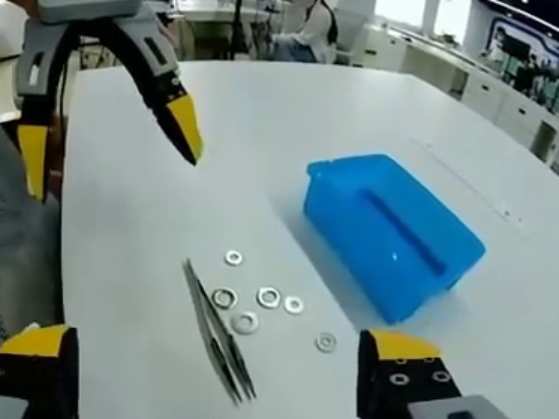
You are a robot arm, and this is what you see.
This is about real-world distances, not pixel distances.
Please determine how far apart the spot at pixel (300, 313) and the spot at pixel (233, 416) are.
approx. 3.8 inches
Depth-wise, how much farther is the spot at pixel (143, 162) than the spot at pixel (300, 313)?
approx. 4.2 inches
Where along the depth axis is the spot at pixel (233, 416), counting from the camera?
approx. 6.5 inches
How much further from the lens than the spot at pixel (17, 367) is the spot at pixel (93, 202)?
approx. 8.7 inches
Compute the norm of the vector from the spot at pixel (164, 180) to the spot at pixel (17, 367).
approx. 11.3 inches
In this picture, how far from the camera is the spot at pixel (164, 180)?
approx. 12.8 inches
